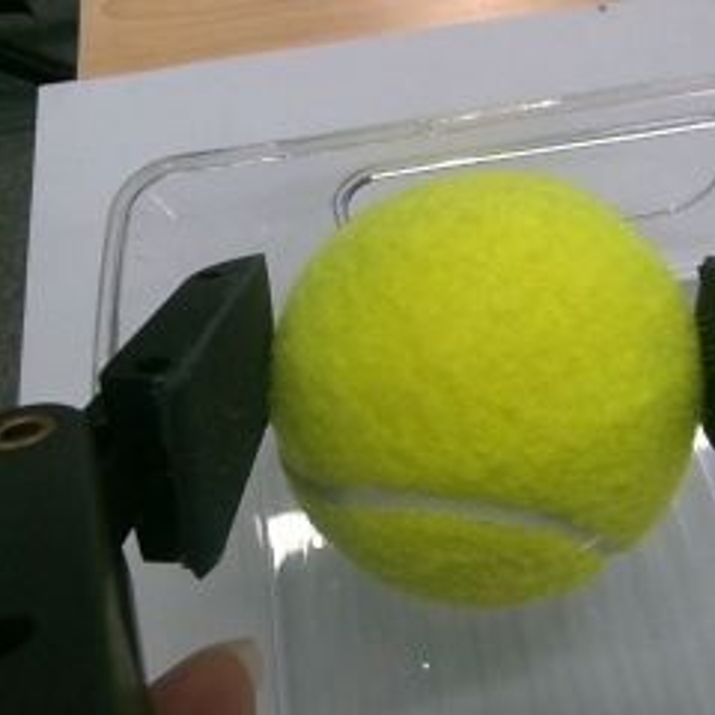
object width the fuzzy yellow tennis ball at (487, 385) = 5.3 centimeters
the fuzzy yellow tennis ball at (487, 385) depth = 6.8 centimeters
